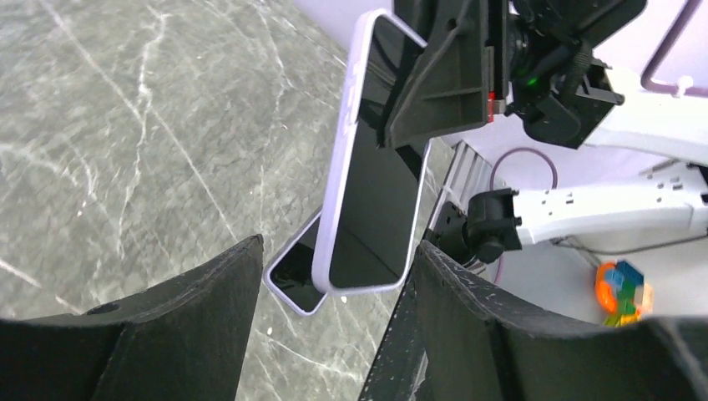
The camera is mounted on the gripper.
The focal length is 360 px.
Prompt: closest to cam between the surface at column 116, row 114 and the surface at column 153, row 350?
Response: The closer one is the surface at column 153, row 350.

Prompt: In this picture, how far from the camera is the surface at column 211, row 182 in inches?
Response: I'd estimate 17.4 inches.

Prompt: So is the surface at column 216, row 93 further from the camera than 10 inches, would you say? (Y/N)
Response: Y

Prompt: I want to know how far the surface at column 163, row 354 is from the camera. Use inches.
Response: The depth is 2.8 inches.

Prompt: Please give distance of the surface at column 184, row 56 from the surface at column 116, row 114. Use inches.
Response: ~5.5 inches

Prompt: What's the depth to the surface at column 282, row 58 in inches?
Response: Somewhere near 23.6 inches.

